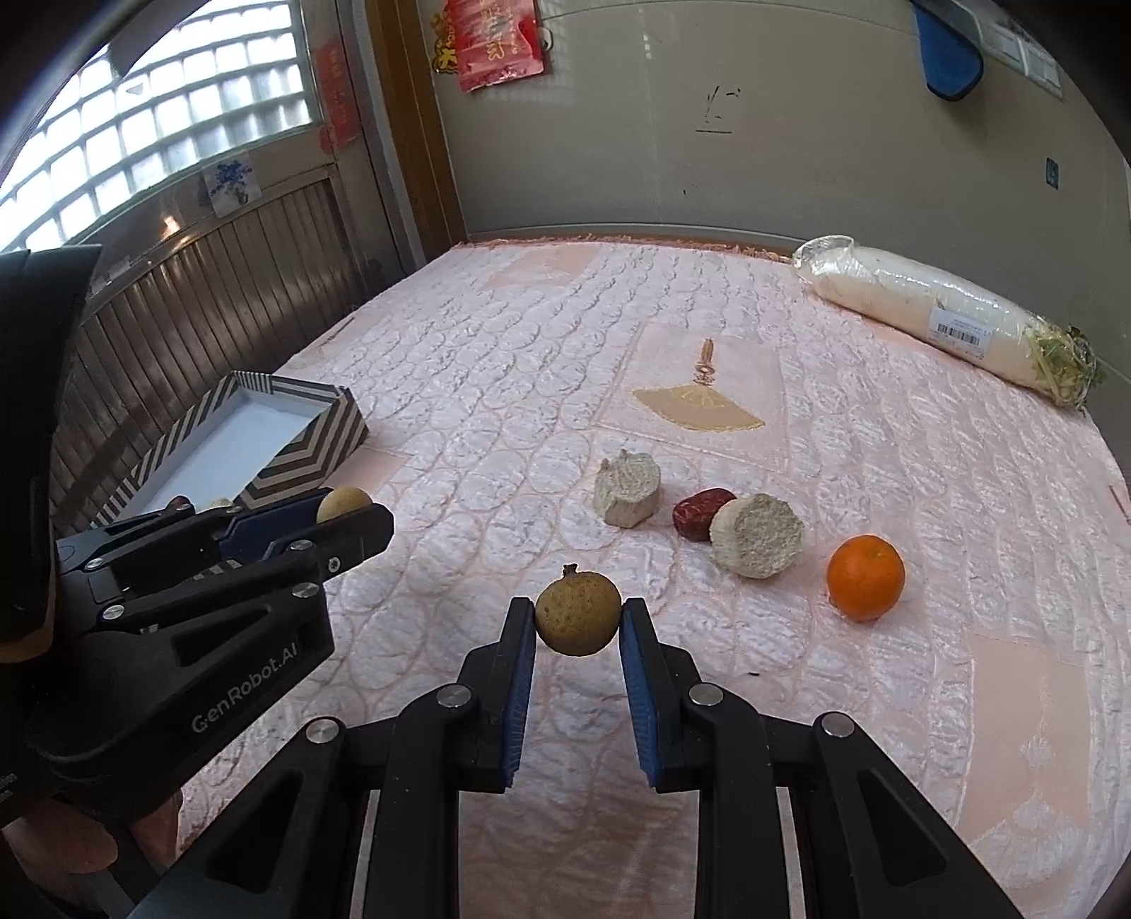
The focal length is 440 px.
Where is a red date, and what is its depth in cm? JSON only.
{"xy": [698, 513], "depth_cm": 16.7}
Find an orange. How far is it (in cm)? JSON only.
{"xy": [864, 577], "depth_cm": 12.7}
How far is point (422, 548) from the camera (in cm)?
19.0
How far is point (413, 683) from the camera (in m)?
0.147
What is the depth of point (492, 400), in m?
0.258
